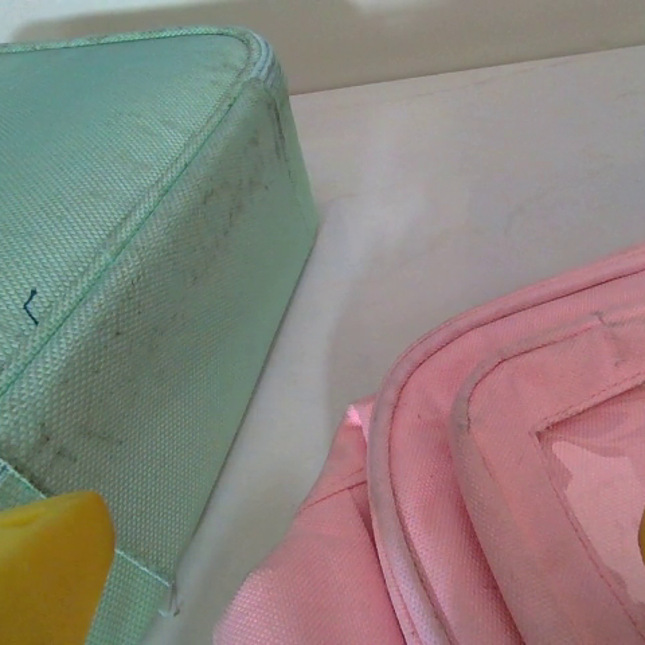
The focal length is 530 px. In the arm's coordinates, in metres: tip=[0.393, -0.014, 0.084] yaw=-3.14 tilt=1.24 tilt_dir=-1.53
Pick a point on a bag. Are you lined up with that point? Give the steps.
Bag: pixel (469, 513)
Spot straight below the gripper: (384, 561)
Gap right in the image ≈ 0.018 m
Gap up in the image ≈ 0.010 m
Image right, in the arm's axes = (cos(yaw), sin(yaw)) = (cos(-3.14), sin(-3.14)) = (-1.000, -0.002)
Image up, in the arm's axes = (-sin(yaw), cos(yaw)) = (0.002, -1.000)
Move = gap right × image right + gap up × image up = 0.018 × (-1.000, -0.002) + 0.010 × (0.002, -1.000) = (-0.018, -0.010) m
New position = tip + move = (0.393, -0.014) + (-0.018, -0.010) = (0.375, -0.024) m
Length of the move = √((-0.018)² + (-0.010)²) = 0.021 m
Lined up (within 0.02 m)? 0.021 ≥ 0.02, so no
